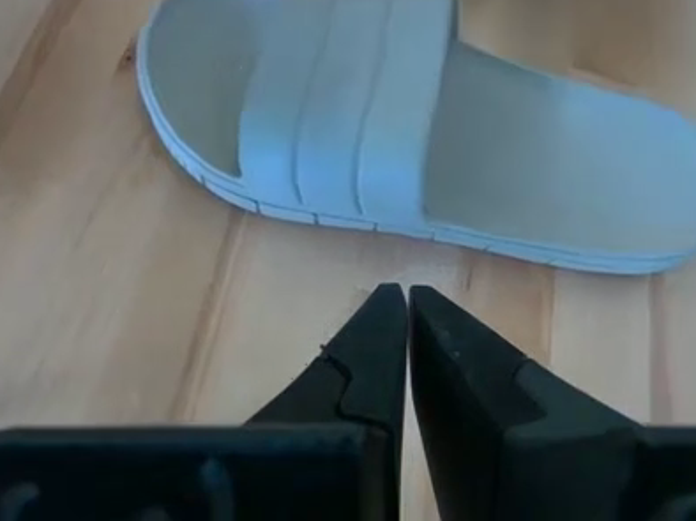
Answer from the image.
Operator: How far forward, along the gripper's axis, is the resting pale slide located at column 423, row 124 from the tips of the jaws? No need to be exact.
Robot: About 106 millimeters
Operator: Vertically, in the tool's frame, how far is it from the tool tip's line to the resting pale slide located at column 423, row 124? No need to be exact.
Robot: 14 millimeters up
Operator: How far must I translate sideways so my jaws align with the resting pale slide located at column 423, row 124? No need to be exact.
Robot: 14 millimeters right
